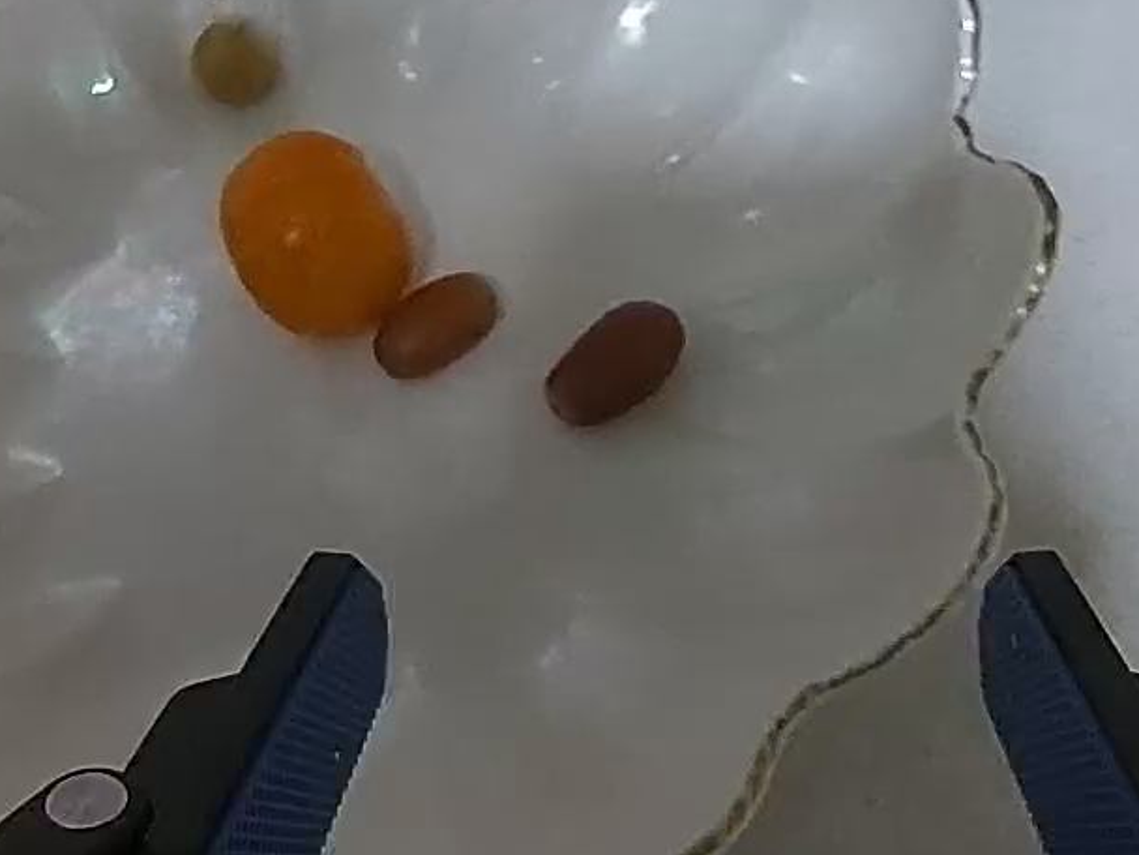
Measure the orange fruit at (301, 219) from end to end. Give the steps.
True size: about 4.6 cm
Opposite edges: (258, 147), (370, 331)
Size in the image = sqrt((370 - 258)^2 + (331 - 147)^2) = 215 px
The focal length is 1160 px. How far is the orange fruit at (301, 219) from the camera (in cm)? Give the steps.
Distance from the camera = focal length * true size / size in the image = 1160 * 4.6 / 215 = 24.8 cm
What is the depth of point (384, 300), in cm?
24.0
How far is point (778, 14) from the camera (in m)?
0.265
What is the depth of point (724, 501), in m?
0.220
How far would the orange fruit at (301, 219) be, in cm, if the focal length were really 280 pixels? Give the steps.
Distance from the camera = focal length * true size / size in the image = 280 * 4.6 / 215 = 6.0 cm
